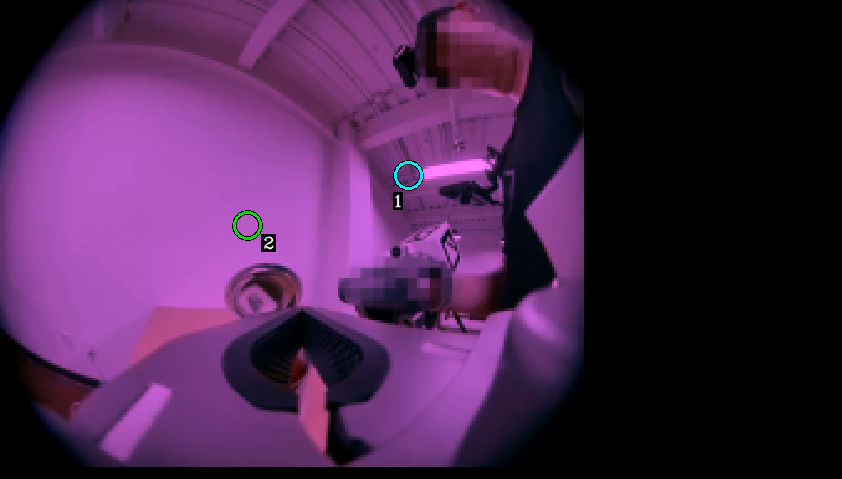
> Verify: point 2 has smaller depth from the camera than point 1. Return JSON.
{"result": true}
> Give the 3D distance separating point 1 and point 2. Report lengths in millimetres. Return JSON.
{"result_mm": 2869}
